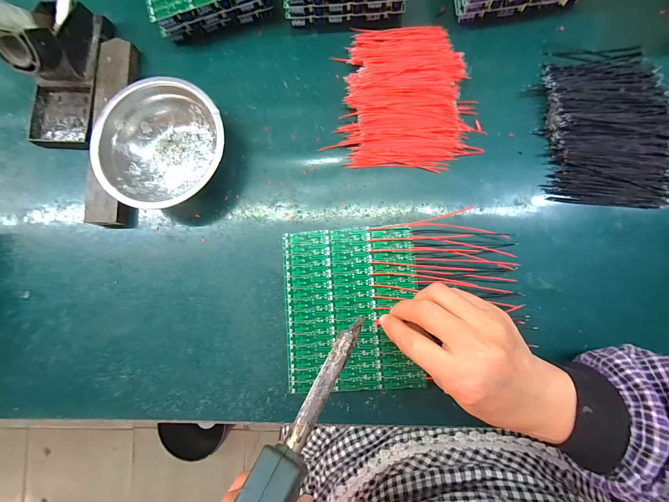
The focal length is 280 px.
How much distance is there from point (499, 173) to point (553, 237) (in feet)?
0.26

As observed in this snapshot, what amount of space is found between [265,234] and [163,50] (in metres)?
0.24

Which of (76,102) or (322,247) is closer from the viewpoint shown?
(322,247)

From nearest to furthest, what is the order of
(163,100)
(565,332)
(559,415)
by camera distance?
(559,415), (565,332), (163,100)

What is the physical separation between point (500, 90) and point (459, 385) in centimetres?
28.7

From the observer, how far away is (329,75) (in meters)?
0.31

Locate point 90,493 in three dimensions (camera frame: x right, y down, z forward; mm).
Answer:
(-807, 805, 936)

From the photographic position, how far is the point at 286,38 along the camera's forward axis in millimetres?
315

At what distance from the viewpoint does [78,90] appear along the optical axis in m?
0.32

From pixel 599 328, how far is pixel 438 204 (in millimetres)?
184

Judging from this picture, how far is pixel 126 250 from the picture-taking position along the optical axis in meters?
0.30

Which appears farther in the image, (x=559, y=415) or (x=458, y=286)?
(x=458, y=286)

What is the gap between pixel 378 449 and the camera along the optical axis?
0.32m

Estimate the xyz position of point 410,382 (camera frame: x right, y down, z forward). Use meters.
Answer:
(0.069, 0.119, 0.256)

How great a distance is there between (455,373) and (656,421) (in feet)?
0.46

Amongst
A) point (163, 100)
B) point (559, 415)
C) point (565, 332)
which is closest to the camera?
point (559, 415)

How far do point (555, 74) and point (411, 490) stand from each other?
0.43m

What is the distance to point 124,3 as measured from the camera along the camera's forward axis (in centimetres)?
33.3

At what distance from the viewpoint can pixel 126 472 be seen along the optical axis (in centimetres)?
93.1

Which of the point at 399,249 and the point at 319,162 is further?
the point at 319,162

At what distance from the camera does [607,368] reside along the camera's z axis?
0.22 meters

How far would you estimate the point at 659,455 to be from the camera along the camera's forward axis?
0.18m

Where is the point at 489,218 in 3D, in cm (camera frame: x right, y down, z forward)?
(15.3, -3.2, 27.8)
